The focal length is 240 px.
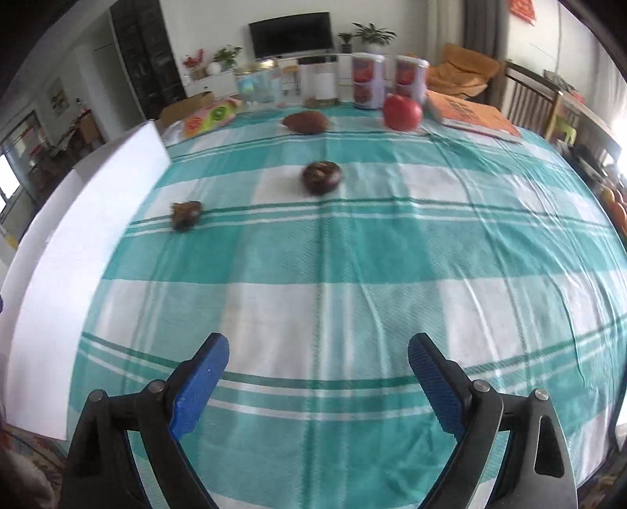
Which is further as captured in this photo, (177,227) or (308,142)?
(308,142)

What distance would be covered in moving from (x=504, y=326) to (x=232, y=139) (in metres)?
0.454

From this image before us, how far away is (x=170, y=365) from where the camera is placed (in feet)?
0.510

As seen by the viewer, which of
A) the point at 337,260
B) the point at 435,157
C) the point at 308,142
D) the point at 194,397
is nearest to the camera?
the point at 194,397

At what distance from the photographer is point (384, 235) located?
0.206 meters

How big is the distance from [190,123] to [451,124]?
0.511 m

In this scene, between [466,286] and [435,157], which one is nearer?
[466,286]

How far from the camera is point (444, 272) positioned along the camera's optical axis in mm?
179

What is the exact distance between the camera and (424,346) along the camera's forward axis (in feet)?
0.319

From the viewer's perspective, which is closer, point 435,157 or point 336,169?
point 336,169

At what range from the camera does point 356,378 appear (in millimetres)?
143

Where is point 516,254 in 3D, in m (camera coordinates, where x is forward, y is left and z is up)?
(0.181, -0.200, 0.015)

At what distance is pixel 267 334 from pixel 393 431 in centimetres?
10.9

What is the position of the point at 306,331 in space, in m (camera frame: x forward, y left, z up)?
(0.164, 0.008, -0.043)

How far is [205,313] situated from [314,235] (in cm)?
11.6

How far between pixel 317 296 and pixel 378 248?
67 millimetres

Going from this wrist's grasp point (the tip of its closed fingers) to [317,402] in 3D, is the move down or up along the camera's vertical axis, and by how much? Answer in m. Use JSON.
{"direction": "down", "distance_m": 0.048}

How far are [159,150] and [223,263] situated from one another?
0.285 metres

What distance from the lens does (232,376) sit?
14.9 centimetres

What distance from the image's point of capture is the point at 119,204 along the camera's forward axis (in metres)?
0.241

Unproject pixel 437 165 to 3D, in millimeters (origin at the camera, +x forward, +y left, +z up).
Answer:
(263, -155, 134)

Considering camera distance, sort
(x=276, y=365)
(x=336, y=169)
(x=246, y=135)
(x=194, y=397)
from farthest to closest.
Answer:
1. (x=246, y=135)
2. (x=336, y=169)
3. (x=276, y=365)
4. (x=194, y=397)

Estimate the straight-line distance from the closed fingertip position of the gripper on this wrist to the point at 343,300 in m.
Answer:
0.051

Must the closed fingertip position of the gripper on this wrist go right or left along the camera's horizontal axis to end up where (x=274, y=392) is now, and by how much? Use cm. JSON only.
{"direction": "left", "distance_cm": 2.9}

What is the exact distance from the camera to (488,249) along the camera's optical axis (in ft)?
0.616

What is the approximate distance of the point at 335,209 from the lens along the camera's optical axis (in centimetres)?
22.8

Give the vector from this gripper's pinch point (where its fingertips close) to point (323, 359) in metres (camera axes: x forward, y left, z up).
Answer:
(0.023, -0.003, -0.023)
